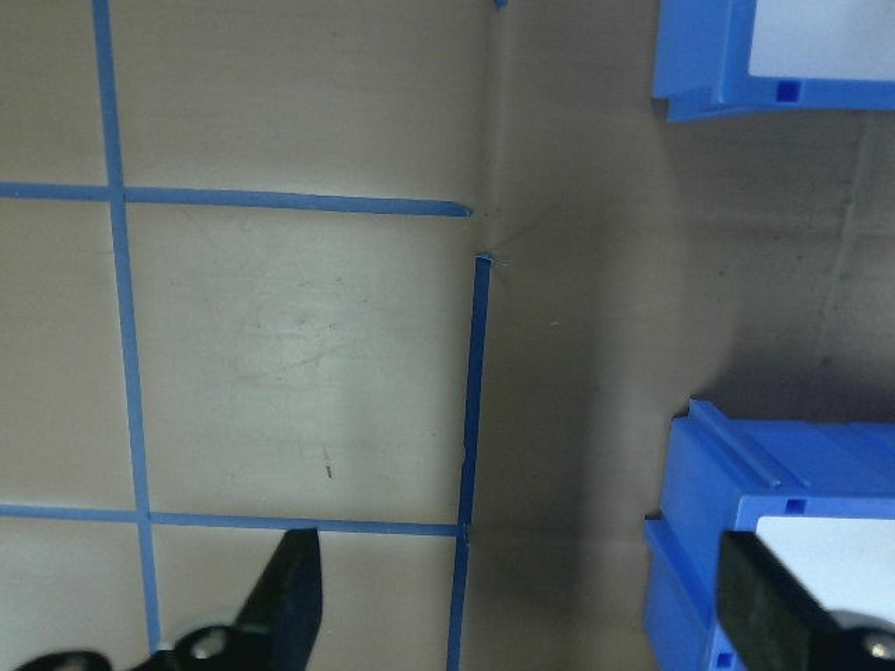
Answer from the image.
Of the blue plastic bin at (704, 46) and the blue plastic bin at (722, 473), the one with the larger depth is the blue plastic bin at (722, 473).
